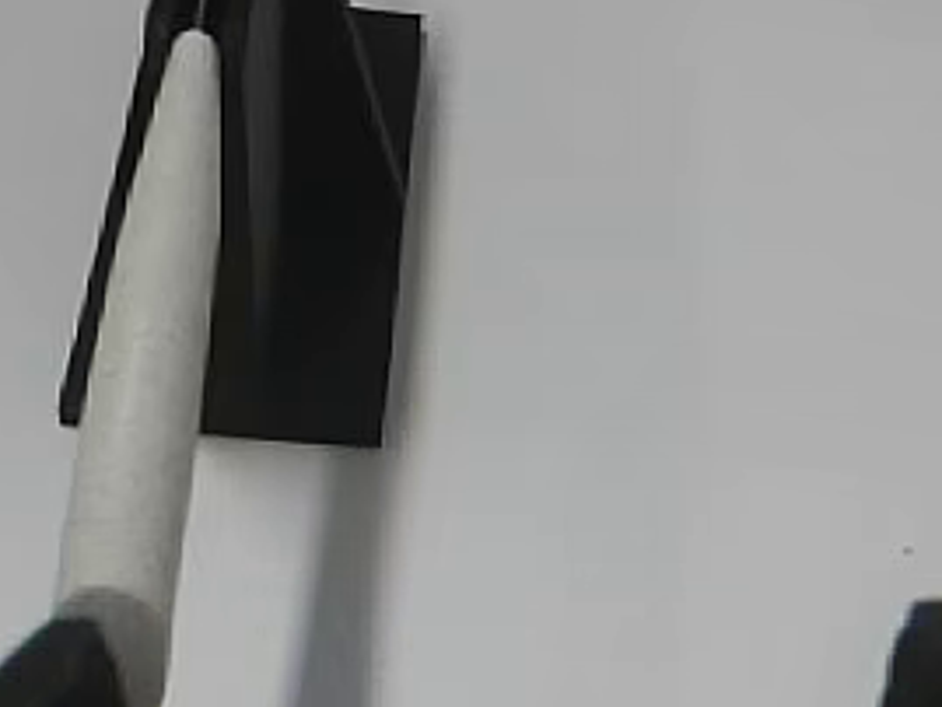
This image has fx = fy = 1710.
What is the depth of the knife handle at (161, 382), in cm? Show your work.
Actual size ≈ 1.7 cm
Edge pixels: (92, 373), (200, 387)
Apparent size = √((200 − 92)² + (387 − 373)²) = 109 px
Distance = focal length × actual size ÷ apparent size = 1710 × 1.7 ÷ 109 = 26.7 cm
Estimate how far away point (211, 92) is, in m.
0.313
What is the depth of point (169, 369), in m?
0.276
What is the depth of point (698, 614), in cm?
39.6
